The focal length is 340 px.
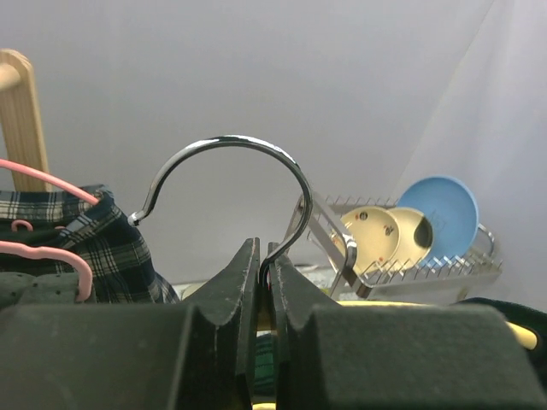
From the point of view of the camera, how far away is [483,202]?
80.5cm

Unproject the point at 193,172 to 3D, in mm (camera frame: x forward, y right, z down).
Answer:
(793, -173, -85)

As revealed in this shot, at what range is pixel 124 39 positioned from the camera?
1.942 ft

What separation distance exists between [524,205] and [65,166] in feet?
3.216

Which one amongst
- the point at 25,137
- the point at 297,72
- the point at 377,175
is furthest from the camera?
the point at 377,175

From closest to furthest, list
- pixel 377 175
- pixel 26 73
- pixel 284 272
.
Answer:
pixel 284 272, pixel 26 73, pixel 377 175

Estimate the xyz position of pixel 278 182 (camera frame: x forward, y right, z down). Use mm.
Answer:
(899, 31, -69)

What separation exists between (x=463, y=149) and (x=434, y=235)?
306mm

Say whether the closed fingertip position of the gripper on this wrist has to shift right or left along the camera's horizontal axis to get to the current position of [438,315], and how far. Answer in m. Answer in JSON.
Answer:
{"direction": "right", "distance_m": 0.019}

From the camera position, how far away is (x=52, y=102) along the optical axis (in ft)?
1.987

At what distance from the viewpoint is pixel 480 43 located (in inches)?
32.28

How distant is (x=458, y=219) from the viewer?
0.670 metres

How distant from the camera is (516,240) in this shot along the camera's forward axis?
73.9 centimetres

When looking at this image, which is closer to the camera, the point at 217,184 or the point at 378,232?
the point at 378,232

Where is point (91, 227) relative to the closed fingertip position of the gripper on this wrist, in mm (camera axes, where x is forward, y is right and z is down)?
(272, -221, 7)

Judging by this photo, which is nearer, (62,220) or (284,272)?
(284,272)

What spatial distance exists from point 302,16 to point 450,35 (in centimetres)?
41.2

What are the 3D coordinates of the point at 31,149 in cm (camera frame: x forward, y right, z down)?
(47.9, -34.0, -8.4)

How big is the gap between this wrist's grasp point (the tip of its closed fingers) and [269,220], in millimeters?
817

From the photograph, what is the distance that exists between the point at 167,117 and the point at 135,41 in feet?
0.500

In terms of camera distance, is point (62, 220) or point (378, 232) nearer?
point (62, 220)

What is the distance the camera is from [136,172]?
74.3 centimetres

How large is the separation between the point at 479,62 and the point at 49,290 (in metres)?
0.995

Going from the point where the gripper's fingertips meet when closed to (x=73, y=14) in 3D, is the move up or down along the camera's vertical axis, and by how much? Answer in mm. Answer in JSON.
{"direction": "up", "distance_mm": 337}

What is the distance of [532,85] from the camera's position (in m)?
0.714

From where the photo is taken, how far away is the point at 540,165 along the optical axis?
0.699m

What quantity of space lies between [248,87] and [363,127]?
1.138 feet
